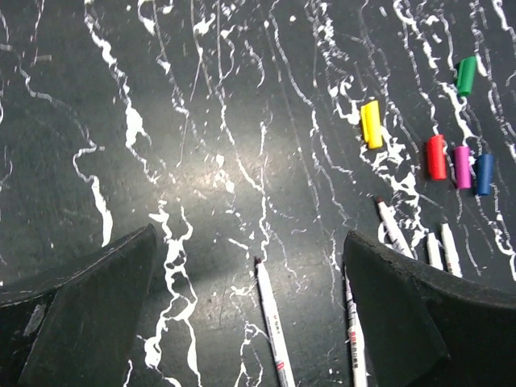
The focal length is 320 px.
- In the camera's view, which way, left or right, should the purple cap located at [463, 175] be pushed to move it toward the gripper?
= left
- With the gripper at the image centre, which of its sides is more likely to bump the purple cap located at [463, 175], right or left?
= right
- In the camera image, with column numbers increasing rightward, does the blue cap located at [486, 160] have a larger or smaller column number than the gripper?
= larger
- A stop to keep the blue cap located at [486, 160] from being shoved away by the gripper should go on which side of the blue cap located at [486, 160], right or left, in the camera's view?
= right
